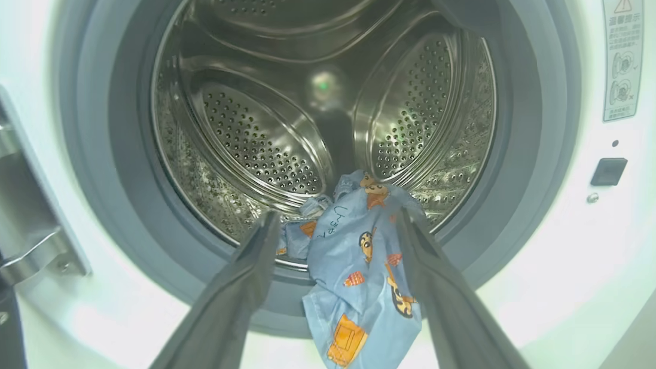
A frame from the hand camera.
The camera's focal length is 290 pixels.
[request] So how far away from us is the point at [297, 245] in this picture (millimeters)?
[reply] 361 millimetres
[request] So how far away from us is the point at [304, 104] in this picture (millimeters)?
[reply] 513 millimetres
[request] So how far away from us is the point at [251, 57] in this picture (millimeters)?
[reply] 469 millimetres
[request] So how far away from us is the point at [541, 206] in this picture (millimeters)?
[reply] 213 millimetres
[request] So how far away from us is the point at [373, 96] in this picture (millimeters)?
[reply] 510 millimetres
